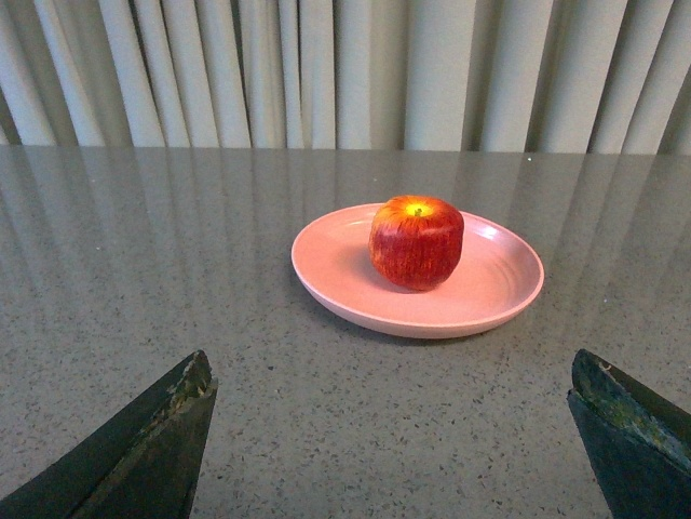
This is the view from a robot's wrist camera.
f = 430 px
- the apple located at column 416, row 235 grasp width (centimetres): 6.7
- the apple located at column 416, row 235 vs the plate located at column 498, row 278 nearer: apple
